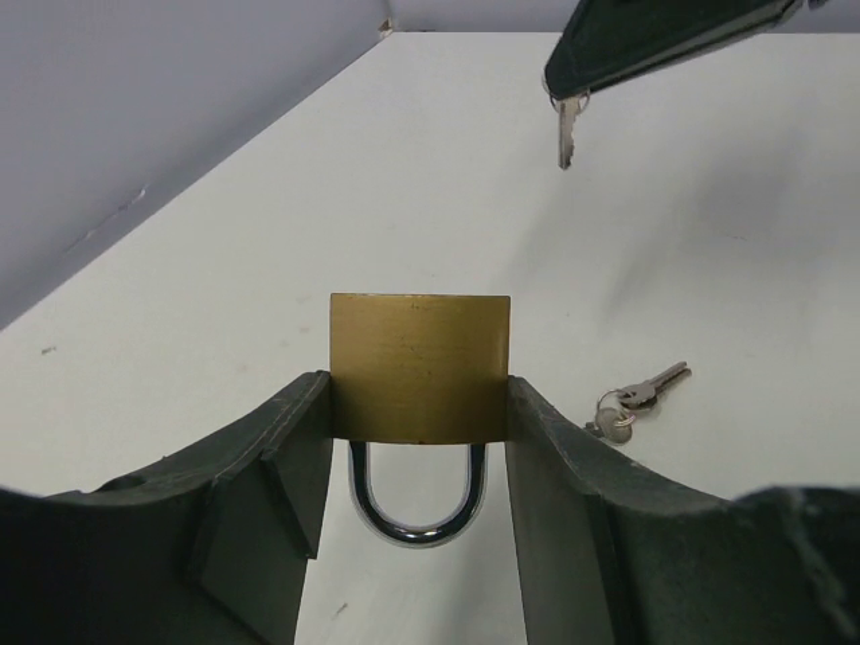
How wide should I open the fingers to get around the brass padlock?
1.8 inches.
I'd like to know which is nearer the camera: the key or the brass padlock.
The brass padlock.
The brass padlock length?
2.8 inches.
